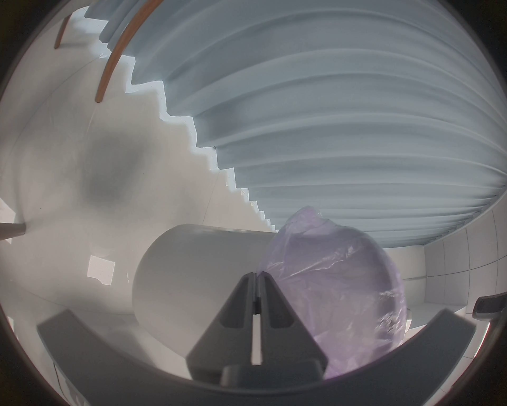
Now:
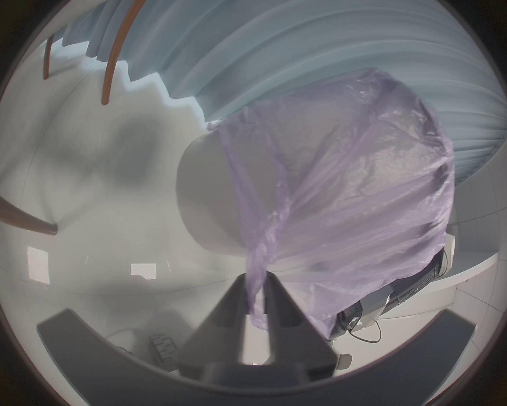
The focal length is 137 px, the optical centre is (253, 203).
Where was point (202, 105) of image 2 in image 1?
[198, 129]
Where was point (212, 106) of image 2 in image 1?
[207, 134]
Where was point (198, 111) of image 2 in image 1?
[192, 133]
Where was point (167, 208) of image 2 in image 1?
[135, 233]
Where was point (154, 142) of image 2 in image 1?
[137, 159]
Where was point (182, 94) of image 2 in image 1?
[180, 113]
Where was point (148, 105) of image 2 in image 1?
[142, 116]
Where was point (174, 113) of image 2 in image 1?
[167, 130]
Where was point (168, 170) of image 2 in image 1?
[144, 192]
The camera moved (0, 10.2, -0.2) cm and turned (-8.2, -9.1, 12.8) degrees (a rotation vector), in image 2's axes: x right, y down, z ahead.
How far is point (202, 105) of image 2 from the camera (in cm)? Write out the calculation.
Match in image 1: (198, 129)
Lens distortion: too large to triangulate
Depth ≈ 52.9 cm
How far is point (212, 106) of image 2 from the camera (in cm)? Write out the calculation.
Match in image 1: (207, 134)
Lens distortion: too large to triangulate
Depth ≈ 51.9 cm
